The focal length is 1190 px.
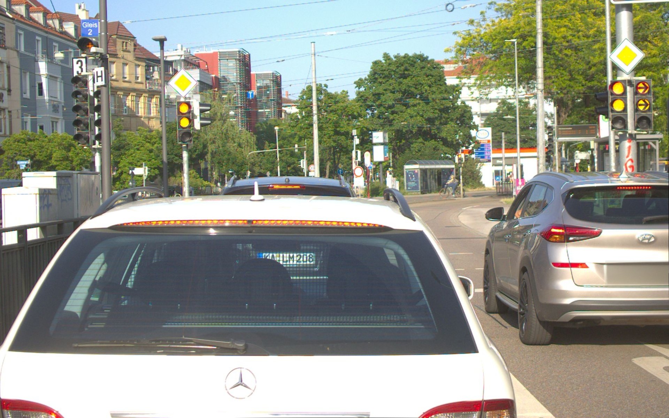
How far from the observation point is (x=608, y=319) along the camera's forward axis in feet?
34.2

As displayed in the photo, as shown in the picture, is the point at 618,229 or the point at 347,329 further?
the point at 618,229

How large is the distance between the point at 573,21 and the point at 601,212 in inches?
2345

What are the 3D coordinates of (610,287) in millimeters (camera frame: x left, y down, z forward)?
(-2427, 718, 10419)

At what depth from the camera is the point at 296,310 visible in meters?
3.47

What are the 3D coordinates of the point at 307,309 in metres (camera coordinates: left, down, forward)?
(0.07, 0.29, 3.36)

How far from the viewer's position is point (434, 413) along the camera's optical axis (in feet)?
11.0

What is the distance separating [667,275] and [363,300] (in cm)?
754

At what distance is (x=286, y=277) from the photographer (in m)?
3.52

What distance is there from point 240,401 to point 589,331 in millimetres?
8307

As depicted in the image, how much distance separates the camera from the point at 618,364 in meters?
10.2

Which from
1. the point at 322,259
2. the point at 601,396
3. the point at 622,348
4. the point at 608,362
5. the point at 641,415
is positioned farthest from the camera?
the point at 622,348

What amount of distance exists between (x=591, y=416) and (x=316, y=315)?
5.01m

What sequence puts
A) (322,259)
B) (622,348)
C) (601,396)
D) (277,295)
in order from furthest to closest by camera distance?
(622,348) > (601,396) > (277,295) > (322,259)

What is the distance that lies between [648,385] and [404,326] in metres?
6.36

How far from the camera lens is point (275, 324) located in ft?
11.6

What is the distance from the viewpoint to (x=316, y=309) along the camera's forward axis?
3.42m

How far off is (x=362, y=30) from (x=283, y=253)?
5509 centimetres

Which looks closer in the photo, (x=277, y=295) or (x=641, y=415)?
(x=277, y=295)

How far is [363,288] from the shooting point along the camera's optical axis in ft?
11.7

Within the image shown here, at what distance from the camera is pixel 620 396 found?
8.67 meters

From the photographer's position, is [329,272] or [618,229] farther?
[618,229]

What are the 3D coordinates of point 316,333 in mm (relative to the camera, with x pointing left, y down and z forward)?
(45, 368, 3441)
